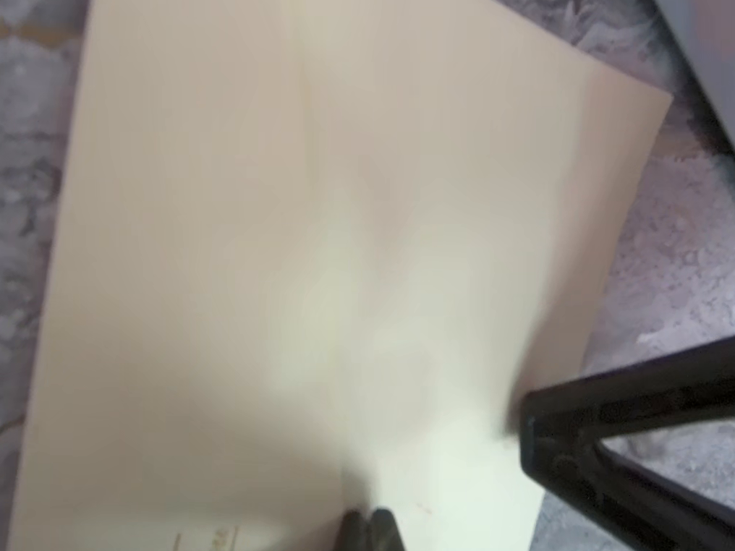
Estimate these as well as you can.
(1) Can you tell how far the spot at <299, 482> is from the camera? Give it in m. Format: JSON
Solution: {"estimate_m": 0.090}
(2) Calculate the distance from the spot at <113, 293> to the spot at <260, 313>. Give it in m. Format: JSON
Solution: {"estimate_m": 0.021}
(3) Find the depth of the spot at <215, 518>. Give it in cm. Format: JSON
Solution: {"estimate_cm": 8.5}
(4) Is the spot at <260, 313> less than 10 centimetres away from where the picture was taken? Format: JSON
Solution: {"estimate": true}
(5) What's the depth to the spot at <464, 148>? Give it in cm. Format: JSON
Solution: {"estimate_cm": 8.9}
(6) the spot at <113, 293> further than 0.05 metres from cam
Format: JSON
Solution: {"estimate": true}
